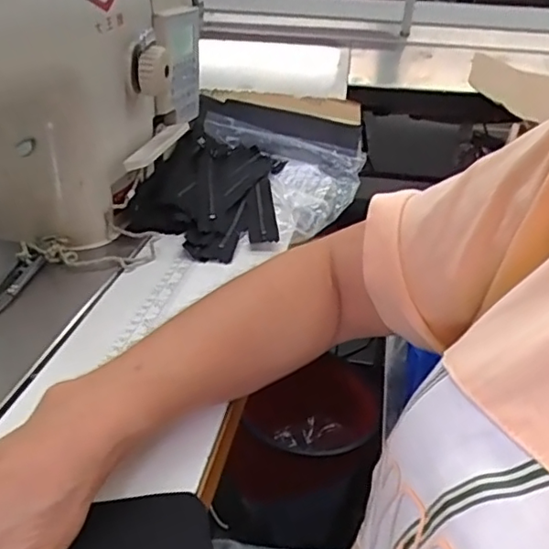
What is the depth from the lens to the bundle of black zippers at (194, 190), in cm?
58.2
